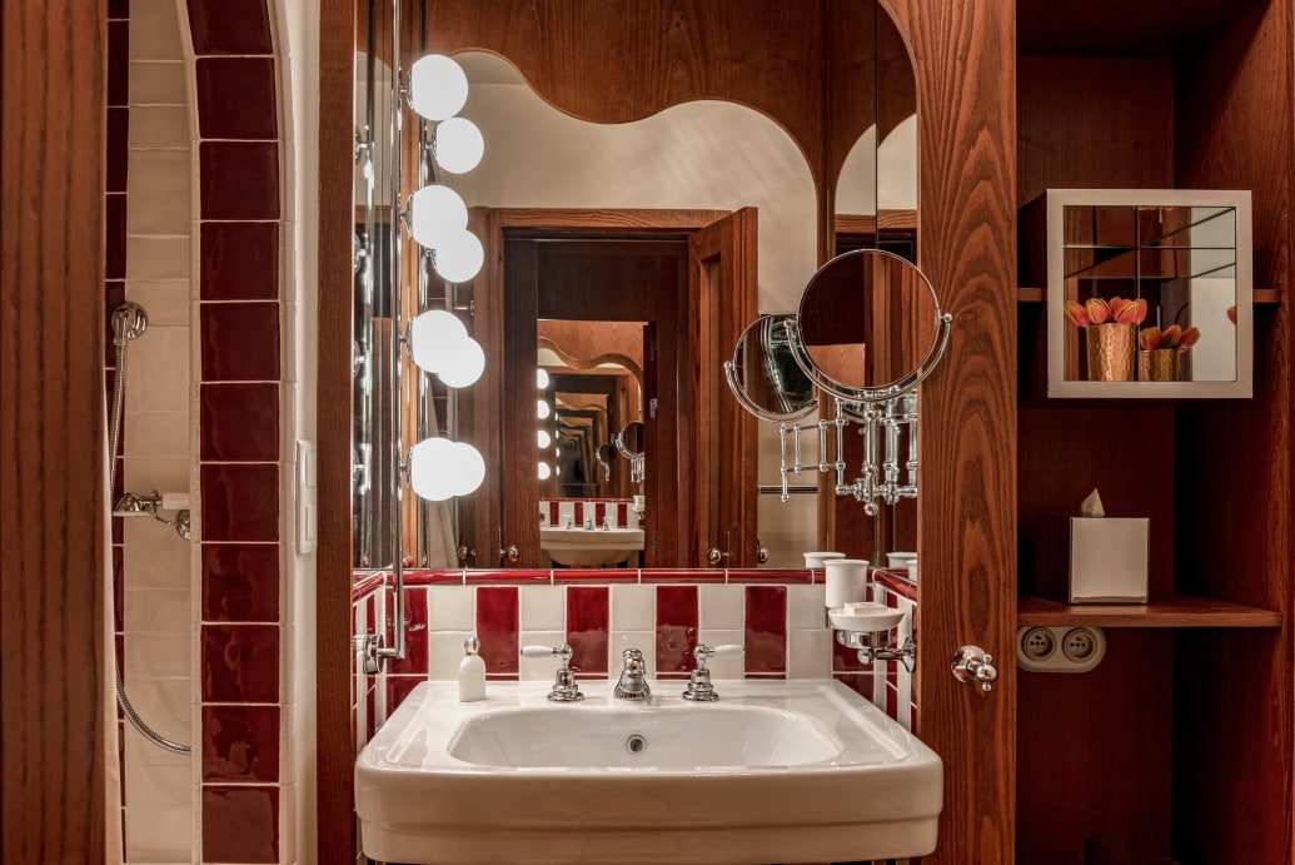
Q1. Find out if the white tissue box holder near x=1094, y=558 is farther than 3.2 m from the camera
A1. No

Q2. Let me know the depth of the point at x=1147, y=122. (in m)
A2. Roughly 2.032 m from the viewpoint.

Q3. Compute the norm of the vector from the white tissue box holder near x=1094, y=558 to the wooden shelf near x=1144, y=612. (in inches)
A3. Straight line: 3.7 in.

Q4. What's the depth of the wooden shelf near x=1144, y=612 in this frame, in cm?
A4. It's about 179.4 cm away.

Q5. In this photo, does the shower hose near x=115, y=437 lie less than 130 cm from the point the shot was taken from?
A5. No

